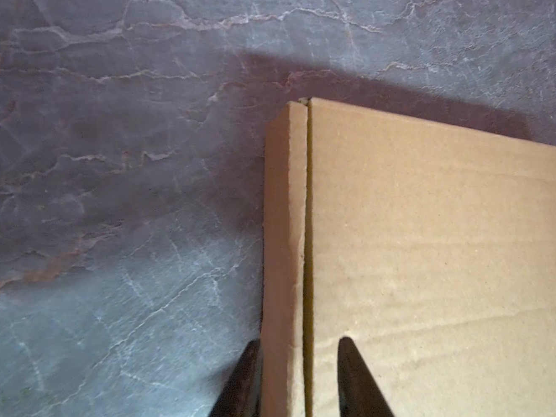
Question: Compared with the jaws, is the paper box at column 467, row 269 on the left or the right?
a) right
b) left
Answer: a) right

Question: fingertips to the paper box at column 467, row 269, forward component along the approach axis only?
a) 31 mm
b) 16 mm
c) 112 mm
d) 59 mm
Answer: d) 59 mm

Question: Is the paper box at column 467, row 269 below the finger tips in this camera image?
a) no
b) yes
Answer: a) no

